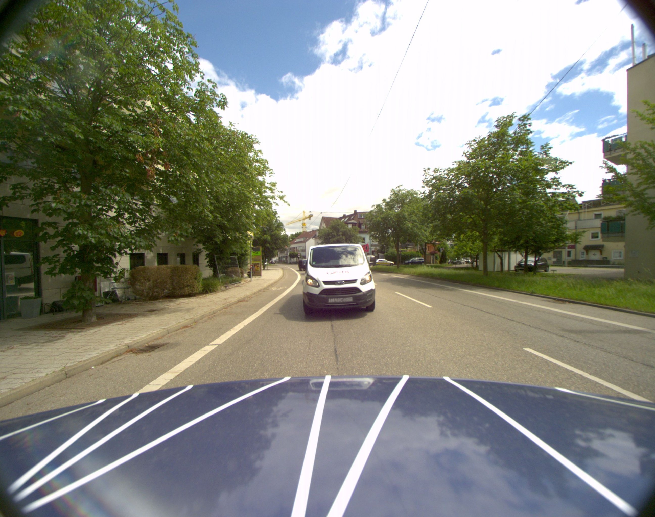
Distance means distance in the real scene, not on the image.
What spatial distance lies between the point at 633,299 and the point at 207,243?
692 inches

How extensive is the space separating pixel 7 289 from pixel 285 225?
31.7 m

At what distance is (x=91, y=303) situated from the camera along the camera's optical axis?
601 centimetres

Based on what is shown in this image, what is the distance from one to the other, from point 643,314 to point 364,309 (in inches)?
291

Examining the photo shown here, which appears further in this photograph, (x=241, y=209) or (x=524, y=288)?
(x=241, y=209)

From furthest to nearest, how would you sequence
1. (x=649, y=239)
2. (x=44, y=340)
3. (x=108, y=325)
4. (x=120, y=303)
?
(x=649, y=239) > (x=120, y=303) > (x=108, y=325) > (x=44, y=340)

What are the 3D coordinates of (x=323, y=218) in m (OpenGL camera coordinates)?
(-1.61, 11.60, -63.49)

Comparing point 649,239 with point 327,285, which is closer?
point 327,285

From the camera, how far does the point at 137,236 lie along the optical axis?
269 inches

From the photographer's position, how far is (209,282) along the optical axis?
42.7 feet

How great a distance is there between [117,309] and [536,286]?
655 inches

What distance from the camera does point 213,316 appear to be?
7.46m

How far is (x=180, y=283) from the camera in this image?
9.69 meters

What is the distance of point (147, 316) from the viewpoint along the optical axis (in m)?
7.58

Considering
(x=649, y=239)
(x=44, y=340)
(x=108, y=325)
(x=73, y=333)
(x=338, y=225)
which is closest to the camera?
(x=44, y=340)

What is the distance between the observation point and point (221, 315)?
779 cm

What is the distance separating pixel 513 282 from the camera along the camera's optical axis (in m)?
11.8

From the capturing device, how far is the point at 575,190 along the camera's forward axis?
10.5m

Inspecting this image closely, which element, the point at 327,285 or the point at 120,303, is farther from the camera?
the point at 120,303

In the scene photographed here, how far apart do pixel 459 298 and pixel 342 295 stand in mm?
5775

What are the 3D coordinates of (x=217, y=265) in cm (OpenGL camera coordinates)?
(-656, -27, -1363)

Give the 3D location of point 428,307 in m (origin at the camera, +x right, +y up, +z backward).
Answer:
(3.17, -1.46, -7.30)

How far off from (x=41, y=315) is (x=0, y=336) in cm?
173
